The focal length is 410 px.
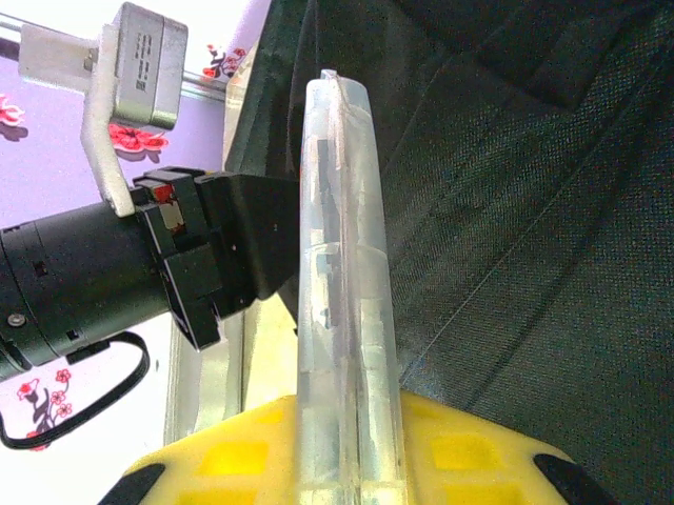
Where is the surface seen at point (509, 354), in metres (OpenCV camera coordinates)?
(0.067, 0.040, 0.162)

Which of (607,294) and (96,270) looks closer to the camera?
(607,294)

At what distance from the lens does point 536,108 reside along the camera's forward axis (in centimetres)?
14.8

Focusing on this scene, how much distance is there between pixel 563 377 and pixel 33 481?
0.73m

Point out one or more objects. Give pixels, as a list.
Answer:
- clear plastic case (342, 295)

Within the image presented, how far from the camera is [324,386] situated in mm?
70

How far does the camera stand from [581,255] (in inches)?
5.51

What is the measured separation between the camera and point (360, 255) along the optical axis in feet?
0.27

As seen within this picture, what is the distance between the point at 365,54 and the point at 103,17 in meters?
0.58

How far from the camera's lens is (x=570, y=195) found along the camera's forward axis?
0.466ft

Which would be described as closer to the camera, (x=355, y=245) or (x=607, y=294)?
(x=355, y=245)

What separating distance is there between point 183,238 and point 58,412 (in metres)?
0.62

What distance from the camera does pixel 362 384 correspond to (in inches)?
2.76

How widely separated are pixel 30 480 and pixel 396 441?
0.74m

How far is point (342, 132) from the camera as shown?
0.10 m

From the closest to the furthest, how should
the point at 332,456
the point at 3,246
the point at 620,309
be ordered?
1. the point at 332,456
2. the point at 620,309
3. the point at 3,246

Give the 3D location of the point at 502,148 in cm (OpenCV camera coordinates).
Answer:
(6.2, -4.0, 15.6)

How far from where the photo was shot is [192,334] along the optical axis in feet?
0.53
